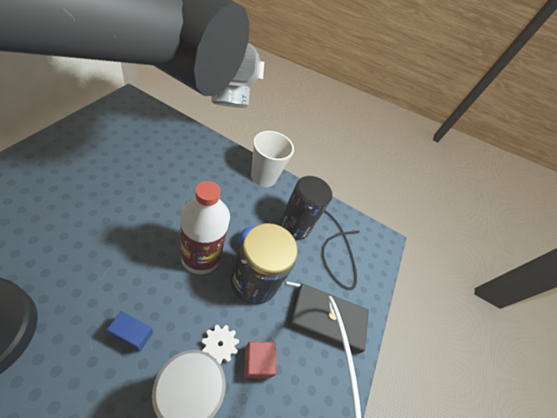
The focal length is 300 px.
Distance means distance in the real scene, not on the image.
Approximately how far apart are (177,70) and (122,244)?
0.311m

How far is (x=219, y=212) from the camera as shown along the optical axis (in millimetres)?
400

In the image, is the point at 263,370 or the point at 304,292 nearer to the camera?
the point at 263,370

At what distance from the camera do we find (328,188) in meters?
0.518

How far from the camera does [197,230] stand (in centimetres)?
39.7

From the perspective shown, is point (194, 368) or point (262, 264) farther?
point (262, 264)

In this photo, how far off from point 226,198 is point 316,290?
25.0 cm

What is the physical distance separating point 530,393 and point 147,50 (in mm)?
1950

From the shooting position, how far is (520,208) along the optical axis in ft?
7.193

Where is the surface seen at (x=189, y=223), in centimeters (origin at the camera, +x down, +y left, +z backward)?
(2.0, 11.7, -39.7)

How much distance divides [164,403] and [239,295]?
194mm

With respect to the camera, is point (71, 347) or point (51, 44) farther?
point (71, 347)

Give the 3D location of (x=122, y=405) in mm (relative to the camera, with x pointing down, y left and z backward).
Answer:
(247, 196, -377)

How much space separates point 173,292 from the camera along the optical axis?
0.472 meters

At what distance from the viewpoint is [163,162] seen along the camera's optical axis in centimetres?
61.5

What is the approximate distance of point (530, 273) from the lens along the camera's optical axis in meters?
1.375

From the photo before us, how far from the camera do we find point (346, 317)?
0.493 m
